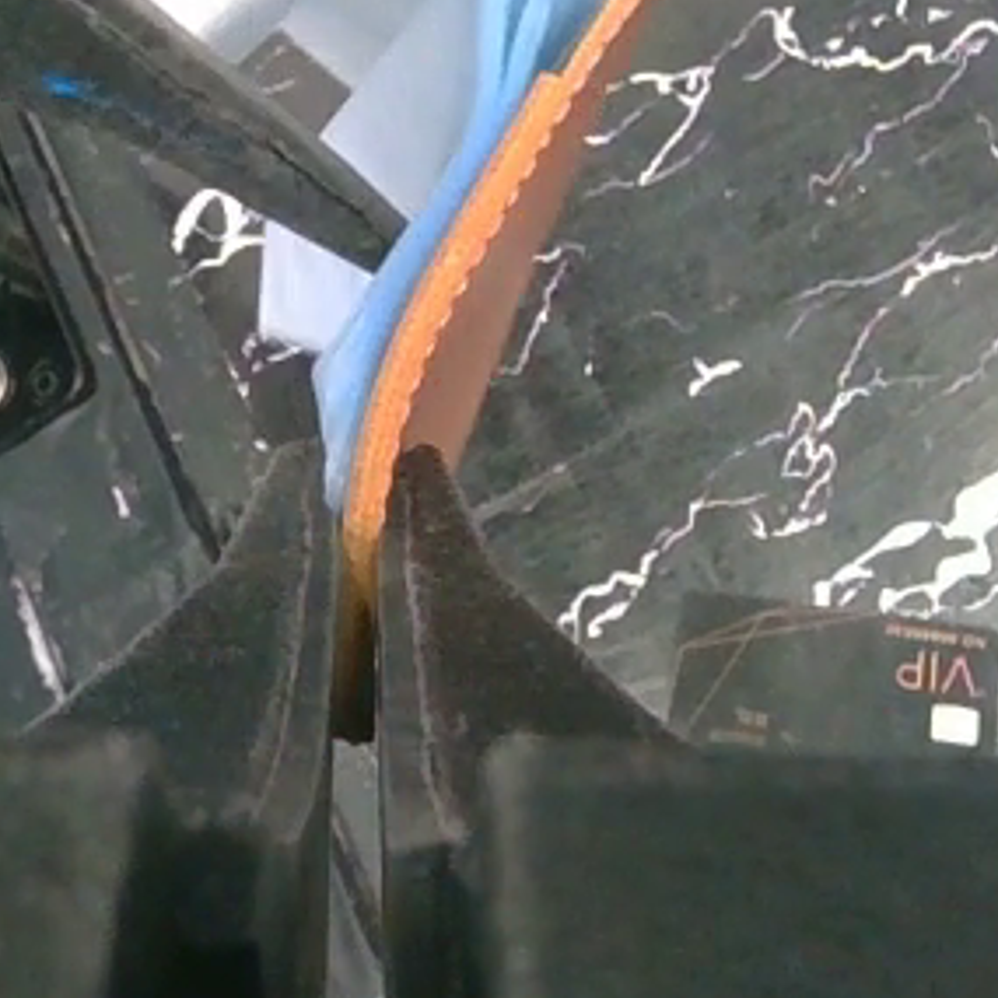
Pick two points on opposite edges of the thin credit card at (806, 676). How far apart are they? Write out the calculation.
Physical span ≈ 8.2 cm
Opposite edges: (678, 665), (995, 694)
Span in the image = √((995 − 678)² + (694 − 665)²) = 318 px
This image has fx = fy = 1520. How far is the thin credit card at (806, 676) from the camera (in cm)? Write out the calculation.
Distance from the camera = focal length × physical span ÷ span in the image = 1520 × 8.2 ÷ 318 = 39.2 cm
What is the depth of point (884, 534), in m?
0.409
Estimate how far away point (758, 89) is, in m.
0.454
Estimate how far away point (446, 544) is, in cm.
11.3
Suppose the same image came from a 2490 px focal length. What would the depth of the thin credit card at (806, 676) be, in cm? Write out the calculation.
Distance from the camera = focal length × physical span ÷ span in the image = 2490 × 8.2 ÷ 318 = 64.2 cm
